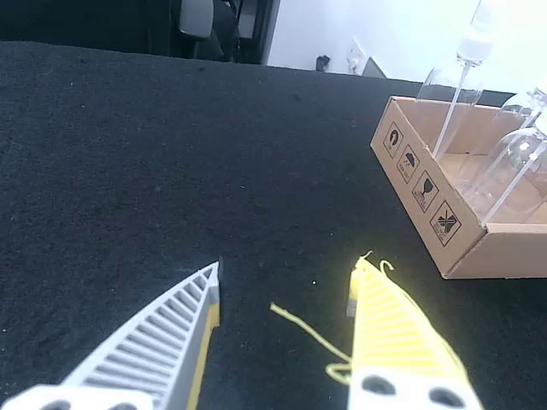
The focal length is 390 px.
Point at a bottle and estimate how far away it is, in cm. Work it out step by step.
Pixel: (455, 83)
Opposite edges: (443, 66), (481, 90)
Span in the image = √((481 − 443)² + (90 − 66)²) = 45 px
True span ≈ 3.5 cm
Distance = focal length × true span ÷ span in the image = 390 × 3.5 ÷ 45 = 30.3 cm
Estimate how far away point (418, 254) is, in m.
0.274
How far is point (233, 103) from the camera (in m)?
0.367
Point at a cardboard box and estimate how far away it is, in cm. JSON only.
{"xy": [467, 249], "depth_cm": 23.9}
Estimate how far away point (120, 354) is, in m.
0.084
